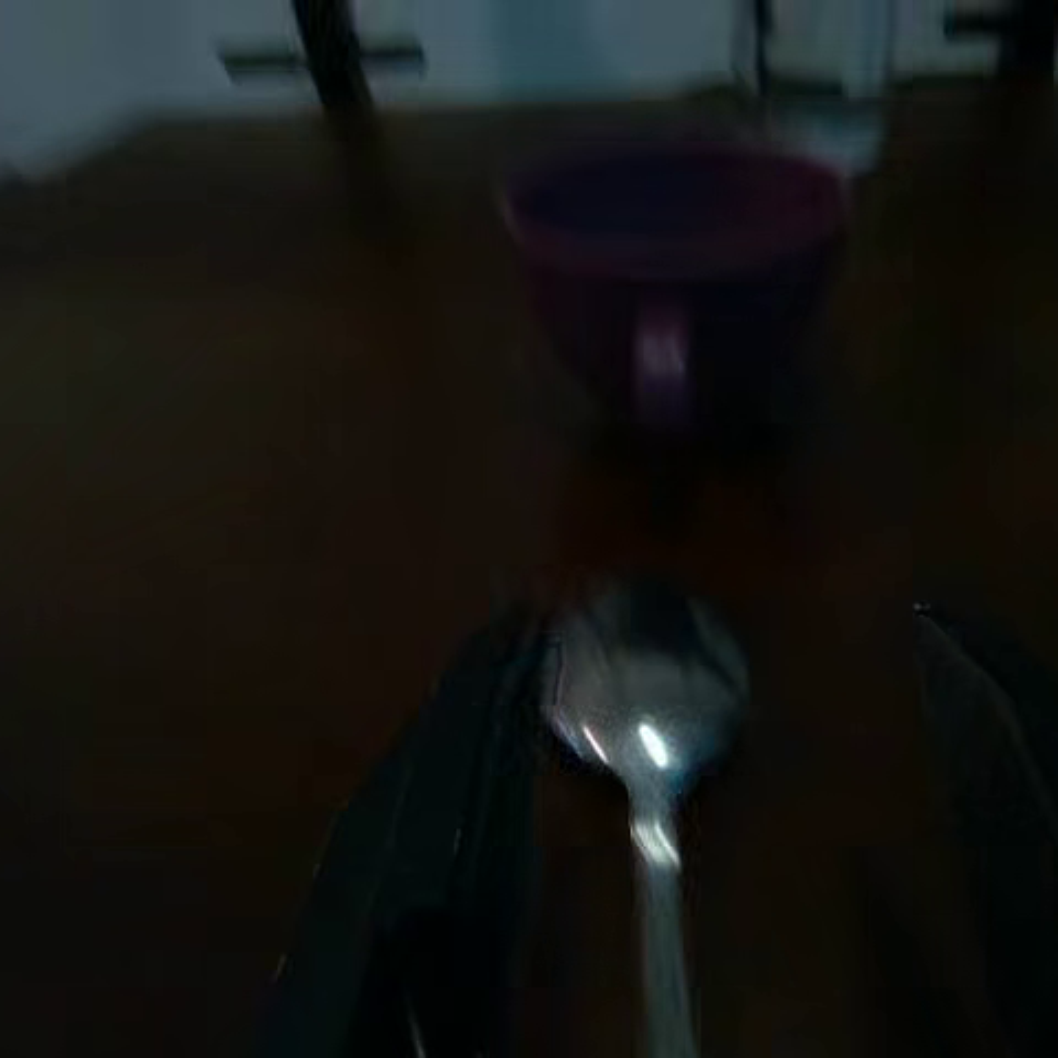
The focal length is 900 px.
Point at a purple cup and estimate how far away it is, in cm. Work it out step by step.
Position in the image: (691, 309)
Edges: (537, 309), (831, 262)
Apparent span = √((831 − 537)² + (309 − 262)²) = 298 px
Actual span ≈ 7.2 cm
Depth = focal length × actual span ÷ apparent span = 900 × 7.2 ÷ 298 = 21.7 cm
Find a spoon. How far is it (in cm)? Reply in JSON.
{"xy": [646, 682], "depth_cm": 16.8}
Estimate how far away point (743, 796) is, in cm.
15.9
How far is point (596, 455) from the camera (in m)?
0.247
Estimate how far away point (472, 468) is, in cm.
24.5
